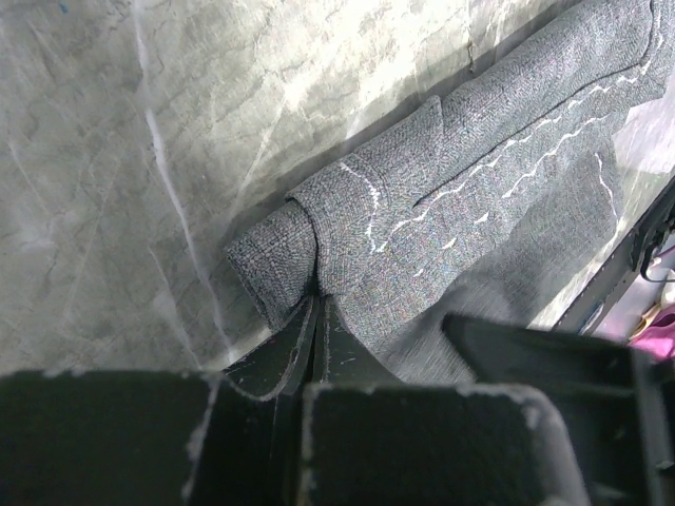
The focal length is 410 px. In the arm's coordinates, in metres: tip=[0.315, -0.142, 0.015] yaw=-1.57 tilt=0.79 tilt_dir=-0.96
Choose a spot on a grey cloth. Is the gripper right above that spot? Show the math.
Grey cloth: at (399, 216)
Going straight down, the gripper lands at: (305, 294)
Offset right in the image ≈ 0.035 m
Offset up in the image ≈ 0.027 m
Image right, in the arm's axes = (cos(yaw), sin(yaw)) = (cos(-1.57), sin(-1.57)) = (0.001, -1.000)
Image up, in the arm's axes = (-sin(yaw), cos(yaw)) = (1.000, 0.001)
Move = offset right × image right + offset up × image up = 0.035 × (0.001, -1.000) + 0.027 × (1.000, 0.001) = (0.027, -0.035) m
New position = tip + move = (0.315, -0.142) + (0.027, -0.035) = (0.342, -0.177) m
Distance to move = √(0.027² + (-0.035)²) = 0.044 m
Lined up (within 0.02 m)? 0.044 ≥ 0.02, so no
